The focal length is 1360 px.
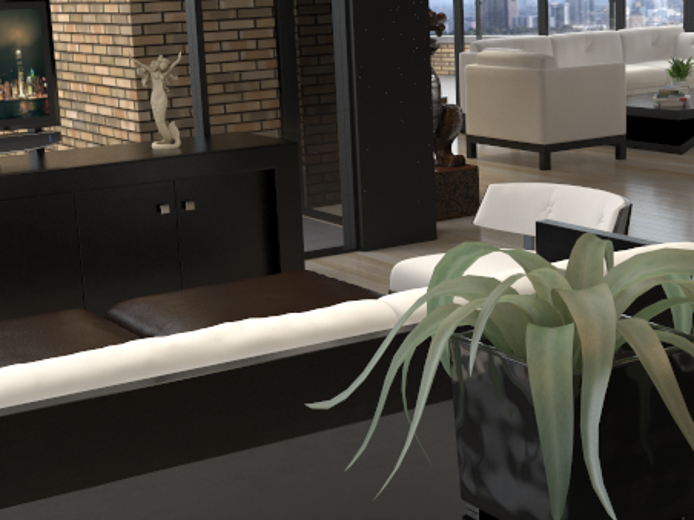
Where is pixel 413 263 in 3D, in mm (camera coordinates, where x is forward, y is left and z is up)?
(5041, -250, -11)

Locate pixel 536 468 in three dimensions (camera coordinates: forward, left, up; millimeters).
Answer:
(1012, -142, -157)

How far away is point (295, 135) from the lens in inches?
283

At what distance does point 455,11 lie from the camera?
12348 mm

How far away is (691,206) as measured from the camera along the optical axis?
8.30 meters

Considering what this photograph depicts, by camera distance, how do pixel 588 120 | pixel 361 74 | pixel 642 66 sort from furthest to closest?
pixel 642 66
pixel 588 120
pixel 361 74

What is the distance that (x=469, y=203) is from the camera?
27.2 ft

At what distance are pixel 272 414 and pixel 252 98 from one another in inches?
175

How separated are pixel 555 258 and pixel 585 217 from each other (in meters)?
1.06

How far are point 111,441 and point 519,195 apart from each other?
294cm

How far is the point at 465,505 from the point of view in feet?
3.68

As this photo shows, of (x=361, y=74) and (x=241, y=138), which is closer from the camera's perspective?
(x=241, y=138)

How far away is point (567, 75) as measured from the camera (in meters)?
9.96

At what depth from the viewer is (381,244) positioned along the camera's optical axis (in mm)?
7458

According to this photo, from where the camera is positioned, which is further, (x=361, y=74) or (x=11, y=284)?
(x=361, y=74)

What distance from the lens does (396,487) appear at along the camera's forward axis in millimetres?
1170

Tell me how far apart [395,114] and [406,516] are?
20.8 ft

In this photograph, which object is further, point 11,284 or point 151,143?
point 151,143

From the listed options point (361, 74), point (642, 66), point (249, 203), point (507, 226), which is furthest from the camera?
point (642, 66)

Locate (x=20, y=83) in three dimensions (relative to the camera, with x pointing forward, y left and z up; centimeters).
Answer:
(592, 140, 76)

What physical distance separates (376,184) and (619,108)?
3.55 meters

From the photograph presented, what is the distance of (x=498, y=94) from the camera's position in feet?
33.9

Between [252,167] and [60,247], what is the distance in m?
0.93
